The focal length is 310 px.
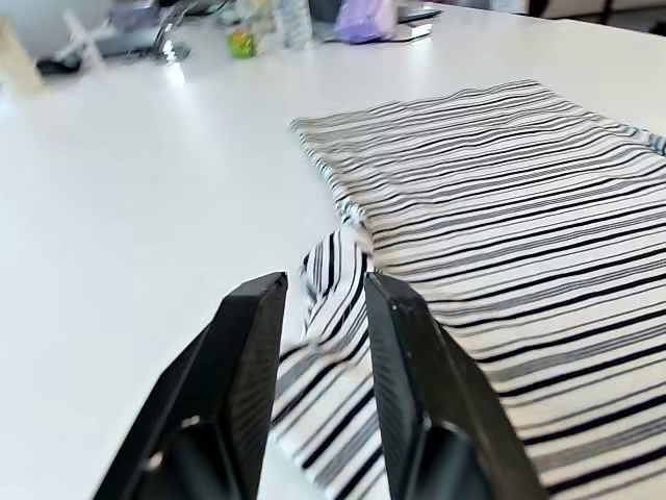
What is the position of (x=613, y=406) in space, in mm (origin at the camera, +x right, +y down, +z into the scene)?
(120, 60, 135)

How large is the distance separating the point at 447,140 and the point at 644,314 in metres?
0.231

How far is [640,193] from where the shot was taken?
8.95 inches

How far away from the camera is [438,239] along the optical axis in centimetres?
22.2

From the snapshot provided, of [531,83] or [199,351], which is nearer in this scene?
[199,351]

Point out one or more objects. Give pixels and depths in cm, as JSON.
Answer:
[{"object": "purple bag", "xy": [363, 20], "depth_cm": 64.5}, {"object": "sleeve", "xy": [336, 272], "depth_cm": 20.2}]

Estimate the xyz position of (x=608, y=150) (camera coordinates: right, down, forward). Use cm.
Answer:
(23.5, -10.2, 27.0)

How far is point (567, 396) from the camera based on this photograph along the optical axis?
0.461 ft

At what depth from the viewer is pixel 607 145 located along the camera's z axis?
0.277 m

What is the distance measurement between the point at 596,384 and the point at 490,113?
0.321 meters

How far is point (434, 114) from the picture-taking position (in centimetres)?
37.8

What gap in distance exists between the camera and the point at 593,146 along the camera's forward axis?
0.278m

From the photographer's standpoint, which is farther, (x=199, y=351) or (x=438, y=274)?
(x=438, y=274)

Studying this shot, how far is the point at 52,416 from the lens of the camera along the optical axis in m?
0.163

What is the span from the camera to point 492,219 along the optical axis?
9.05 inches

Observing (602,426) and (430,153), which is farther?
(430,153)

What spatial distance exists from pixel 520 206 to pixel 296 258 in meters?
0.172

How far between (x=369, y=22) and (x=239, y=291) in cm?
76.3
